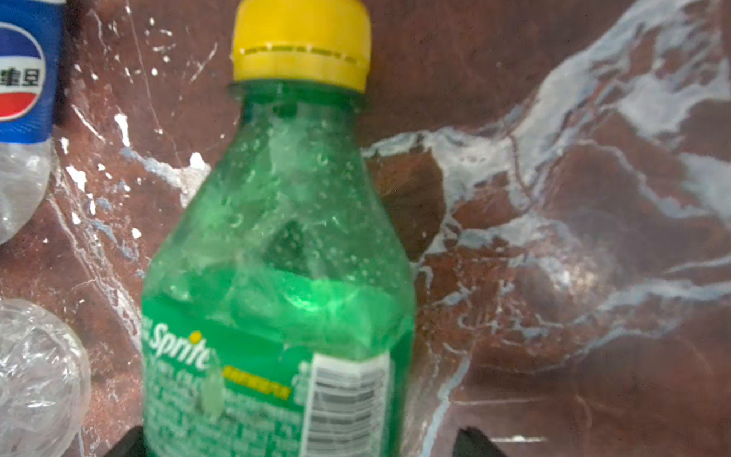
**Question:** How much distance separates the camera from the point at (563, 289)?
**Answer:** 0.109 m

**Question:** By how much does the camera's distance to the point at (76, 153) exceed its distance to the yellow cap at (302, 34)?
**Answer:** 0.049 m

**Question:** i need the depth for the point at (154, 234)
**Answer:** 0.123 m

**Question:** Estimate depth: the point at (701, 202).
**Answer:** 0.100 m

